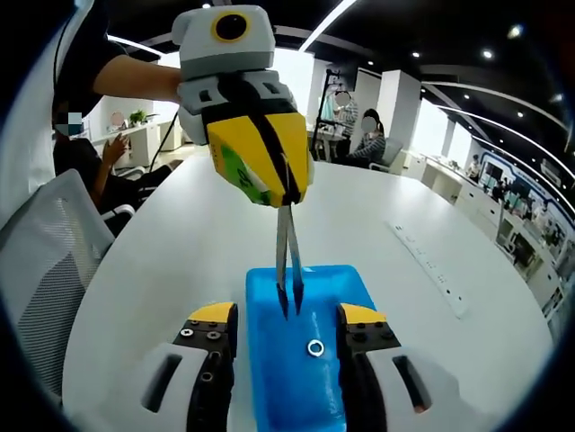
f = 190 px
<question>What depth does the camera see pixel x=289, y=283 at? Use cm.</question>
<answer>approximately 20 cm</answer>
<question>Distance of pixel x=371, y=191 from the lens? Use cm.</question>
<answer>approximately 58 cm</answer>
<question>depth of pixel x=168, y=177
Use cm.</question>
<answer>approximately 47 cm</answer>
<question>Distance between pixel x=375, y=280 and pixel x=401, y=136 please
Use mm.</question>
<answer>approximately 4388 mm</answer>
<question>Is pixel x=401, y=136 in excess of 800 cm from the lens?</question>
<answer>no</answer>
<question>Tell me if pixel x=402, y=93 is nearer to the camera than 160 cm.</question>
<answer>no</answer>
